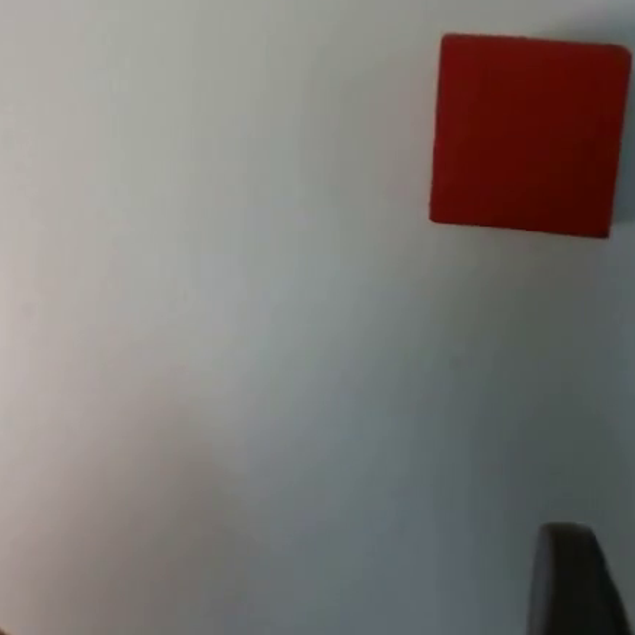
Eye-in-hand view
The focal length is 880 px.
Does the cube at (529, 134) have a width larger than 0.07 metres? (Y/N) N
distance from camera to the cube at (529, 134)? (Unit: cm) 23
